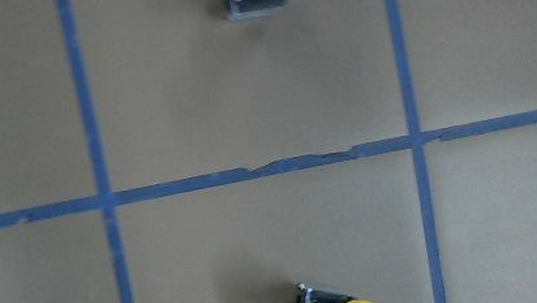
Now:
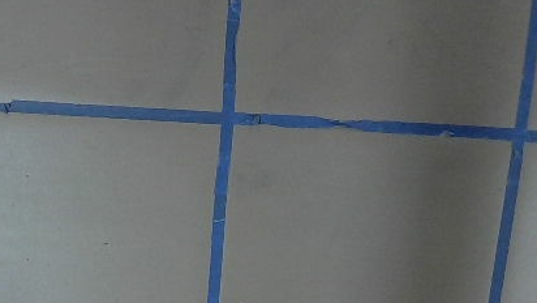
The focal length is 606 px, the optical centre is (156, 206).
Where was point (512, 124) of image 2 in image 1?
[94, 191]
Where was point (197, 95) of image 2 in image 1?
out of view
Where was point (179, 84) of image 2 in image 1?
out of view
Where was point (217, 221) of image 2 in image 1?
out of view
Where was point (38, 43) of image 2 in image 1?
out of view
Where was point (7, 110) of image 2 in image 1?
out of view
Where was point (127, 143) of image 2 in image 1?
out of view
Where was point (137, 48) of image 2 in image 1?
out of view
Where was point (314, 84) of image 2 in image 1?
out of view
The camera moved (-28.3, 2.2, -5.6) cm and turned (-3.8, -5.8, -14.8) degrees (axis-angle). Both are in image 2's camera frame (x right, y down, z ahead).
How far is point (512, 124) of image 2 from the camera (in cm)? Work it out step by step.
Match in image 1: (94, 191)
Lens distortion: small
Without the rotation = (94, 191) rotated by (3.8, 5.8, 14.8) degrees = (166, 144)
Shift in x = 166 − 512 = -346 px
Pixels from centre = 166 − 156 = 10 px
Depth = (focal length × move right − pixels from centre × move ahead) ÷ shift = (606 × (-28.3) − 10 × (-5.6)) ÷ (-346) = (-17149.8 − (-56)) ÷ (-346) = -17093.8 ÷ (-346) = 49.4 cm
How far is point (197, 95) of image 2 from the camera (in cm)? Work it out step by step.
Match in image 1: out of view, so can't triangulate
Depth ≈ 49.2 cm
